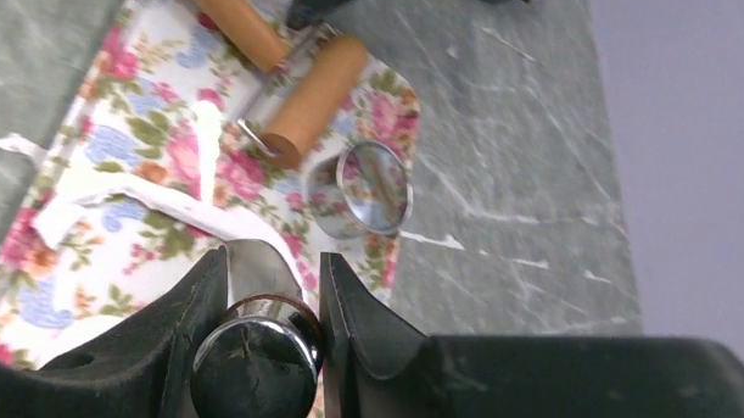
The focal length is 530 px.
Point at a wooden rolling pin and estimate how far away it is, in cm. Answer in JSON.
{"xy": [297, 124], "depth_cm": 30.7}
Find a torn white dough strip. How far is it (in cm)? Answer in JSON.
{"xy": [10, 143], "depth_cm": 25.1}
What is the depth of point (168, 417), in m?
0.073
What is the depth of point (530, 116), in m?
0.517
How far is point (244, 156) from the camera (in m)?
0.315
